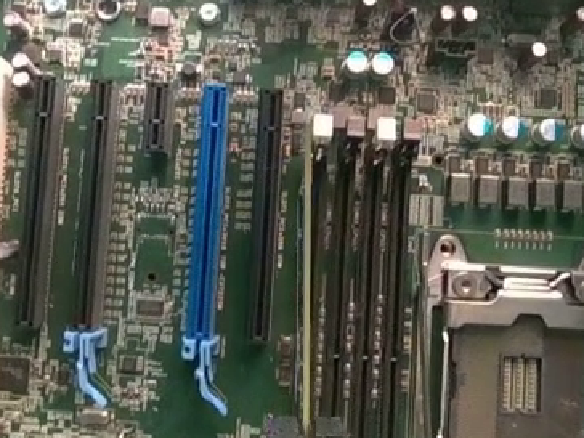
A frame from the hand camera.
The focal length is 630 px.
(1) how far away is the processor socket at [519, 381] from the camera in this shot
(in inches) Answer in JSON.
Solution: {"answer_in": 9.1}
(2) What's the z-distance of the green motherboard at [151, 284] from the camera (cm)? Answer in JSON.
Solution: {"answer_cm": 23.1}
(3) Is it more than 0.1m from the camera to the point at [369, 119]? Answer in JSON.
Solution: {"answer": true}
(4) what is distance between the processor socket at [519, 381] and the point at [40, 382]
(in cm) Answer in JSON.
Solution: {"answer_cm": 17.3}
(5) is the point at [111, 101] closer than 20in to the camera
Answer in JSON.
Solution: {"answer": true}
